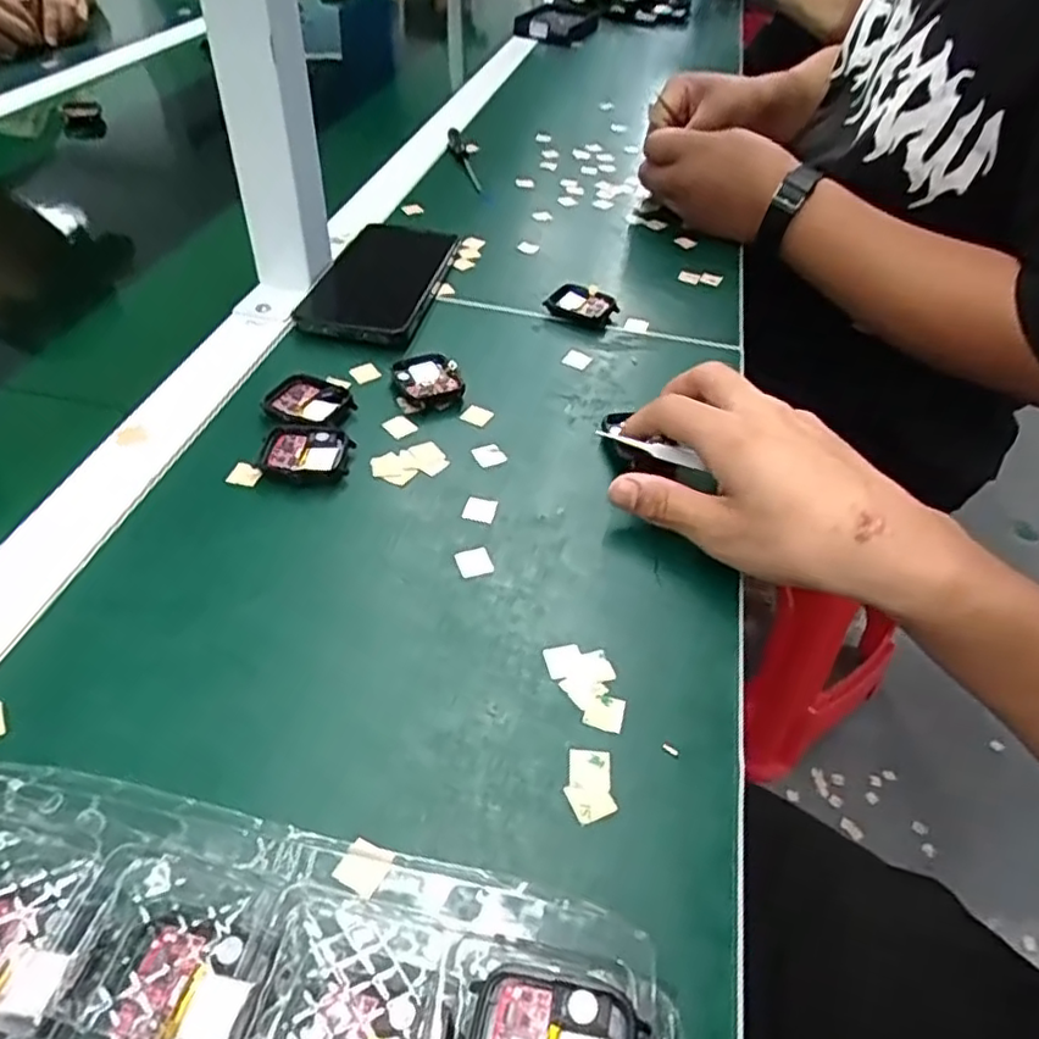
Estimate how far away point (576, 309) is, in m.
0.515
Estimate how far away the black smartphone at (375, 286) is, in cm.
52.6
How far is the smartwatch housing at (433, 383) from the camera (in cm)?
44.5
